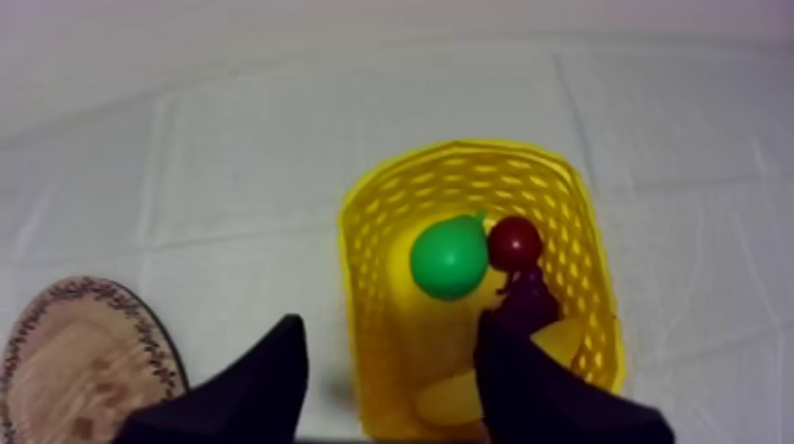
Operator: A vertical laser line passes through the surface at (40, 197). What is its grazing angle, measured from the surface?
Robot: 90°
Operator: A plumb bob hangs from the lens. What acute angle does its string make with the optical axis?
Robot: 21°
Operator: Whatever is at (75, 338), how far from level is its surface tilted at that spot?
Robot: 3°
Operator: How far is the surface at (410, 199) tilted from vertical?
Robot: 8°
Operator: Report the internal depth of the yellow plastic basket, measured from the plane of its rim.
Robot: 10.1 cm
